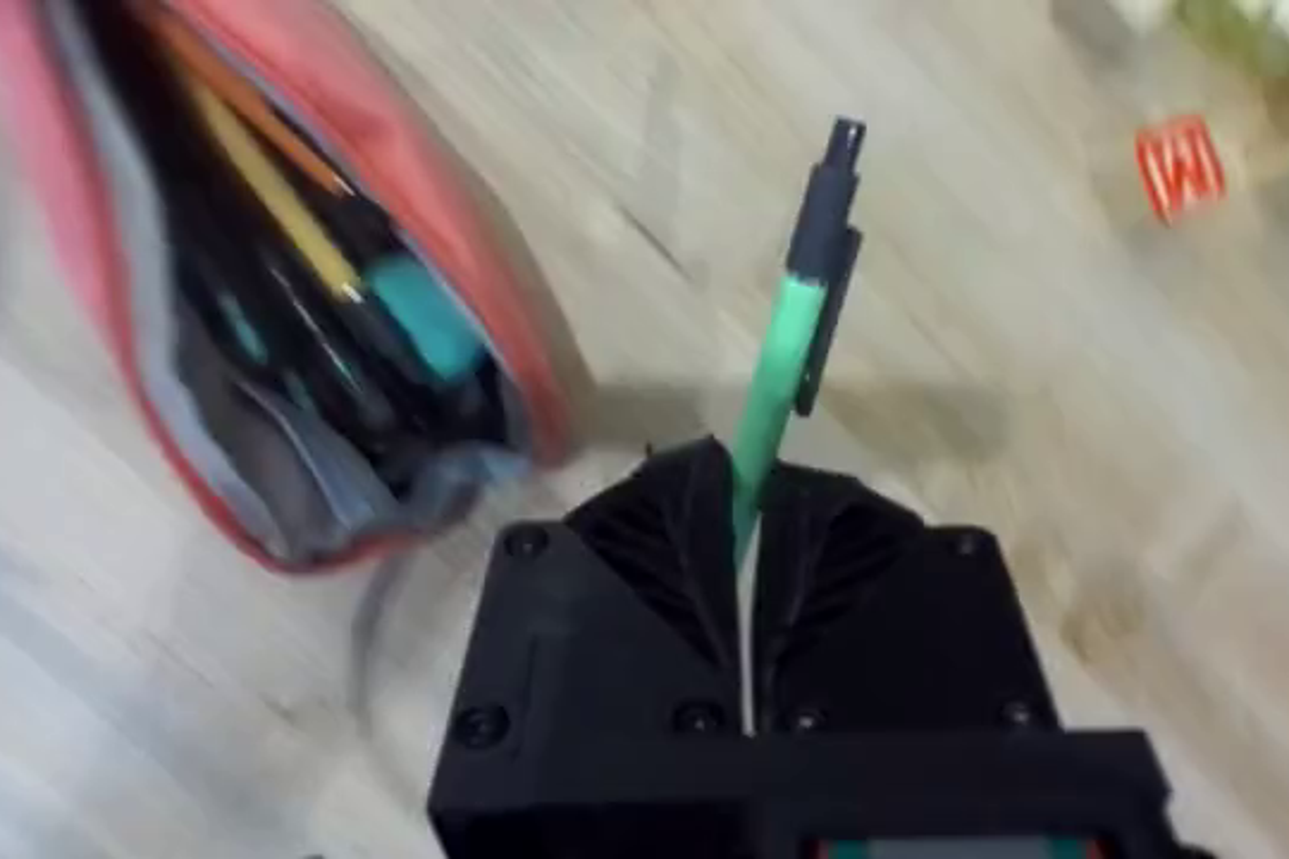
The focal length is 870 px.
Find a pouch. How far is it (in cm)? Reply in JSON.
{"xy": [290, 487], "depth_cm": 24.3}
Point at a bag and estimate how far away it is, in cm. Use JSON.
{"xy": [290, 273], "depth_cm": 27.3}
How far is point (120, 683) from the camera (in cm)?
29.9
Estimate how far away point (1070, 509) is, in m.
0.345
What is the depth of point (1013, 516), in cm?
34.2
